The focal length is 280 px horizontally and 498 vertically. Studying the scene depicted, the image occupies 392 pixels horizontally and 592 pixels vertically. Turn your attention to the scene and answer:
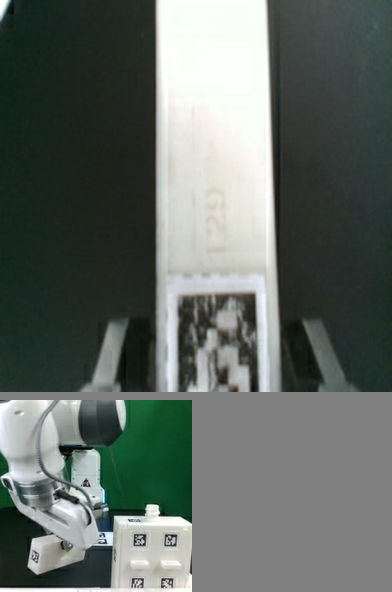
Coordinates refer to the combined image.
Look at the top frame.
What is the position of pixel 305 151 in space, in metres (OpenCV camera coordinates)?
(0.056, -0.012, 0.145)

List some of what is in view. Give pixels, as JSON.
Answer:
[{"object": "black-and-white tag", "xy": [219, 333]}]

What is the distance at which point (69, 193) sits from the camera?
170mm

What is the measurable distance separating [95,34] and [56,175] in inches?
2.18

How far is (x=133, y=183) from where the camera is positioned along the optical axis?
16.2 centimetres

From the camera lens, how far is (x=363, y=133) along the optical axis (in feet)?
0.461

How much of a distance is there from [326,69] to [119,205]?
0.122 meters

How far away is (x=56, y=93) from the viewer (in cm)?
17.7

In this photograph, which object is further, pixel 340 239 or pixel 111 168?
pixel 111 168

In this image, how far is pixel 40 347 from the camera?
0.545 ft

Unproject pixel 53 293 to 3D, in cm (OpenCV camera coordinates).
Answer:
(-8.7, 3.4, 16.7)

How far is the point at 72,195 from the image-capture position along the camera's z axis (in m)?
0.169

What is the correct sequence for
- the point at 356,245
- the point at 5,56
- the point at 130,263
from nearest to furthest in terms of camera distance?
the point at 356,245 < the point at 130,263 < the point at 5,56

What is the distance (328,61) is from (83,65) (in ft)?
0.472

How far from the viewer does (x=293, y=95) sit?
148mm

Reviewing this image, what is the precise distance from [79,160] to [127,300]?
0.057m

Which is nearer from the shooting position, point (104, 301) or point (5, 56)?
point (104, 301)

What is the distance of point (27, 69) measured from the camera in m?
0.182
